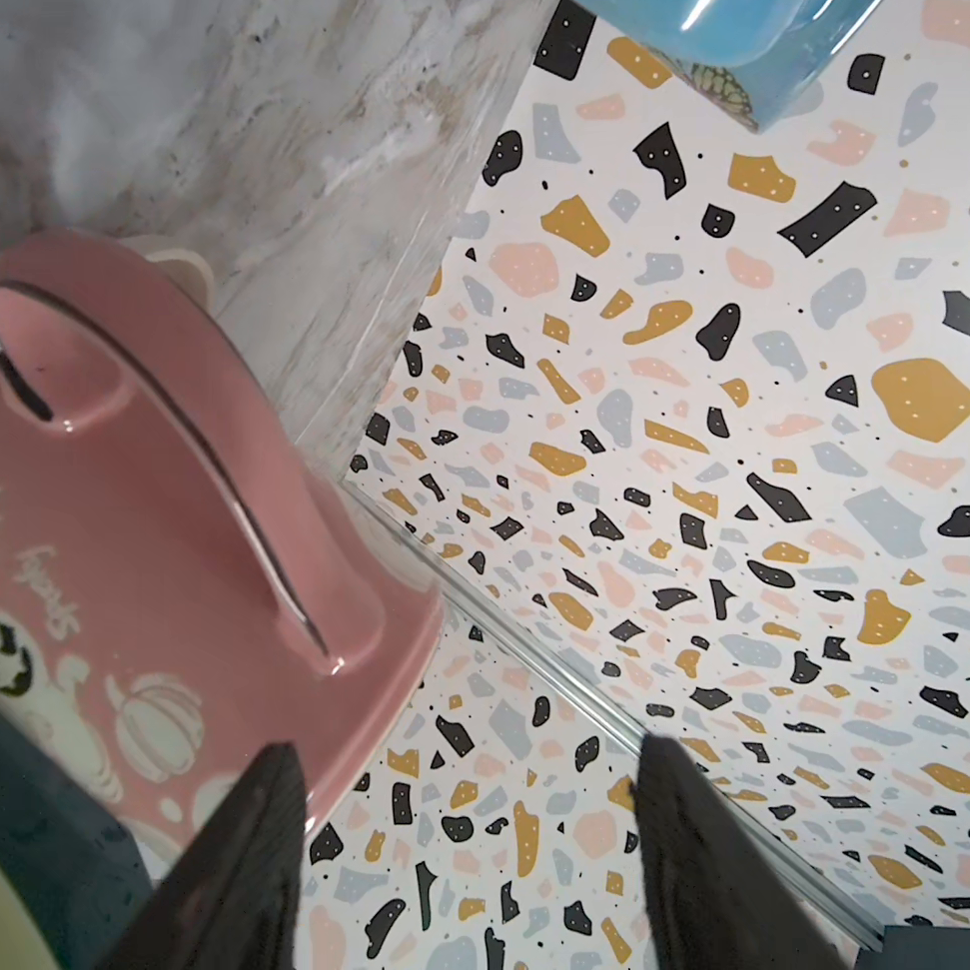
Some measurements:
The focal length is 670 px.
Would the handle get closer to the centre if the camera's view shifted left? Yes.
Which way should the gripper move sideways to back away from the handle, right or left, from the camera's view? Right.
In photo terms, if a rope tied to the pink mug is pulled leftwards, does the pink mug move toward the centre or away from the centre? Away from the centre.
